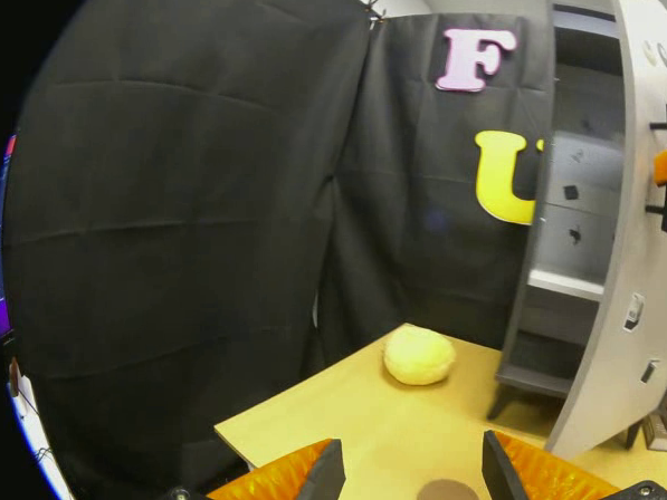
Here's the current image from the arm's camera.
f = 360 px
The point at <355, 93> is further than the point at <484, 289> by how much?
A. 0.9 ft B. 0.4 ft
A. 0.9 ft
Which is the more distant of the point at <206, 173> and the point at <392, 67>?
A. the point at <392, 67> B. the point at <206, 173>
A. the point at <392, 67>
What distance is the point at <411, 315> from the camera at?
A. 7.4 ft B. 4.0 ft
B. 4.0 ft
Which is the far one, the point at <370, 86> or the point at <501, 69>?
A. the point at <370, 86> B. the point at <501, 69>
A. the point at <370, 86>
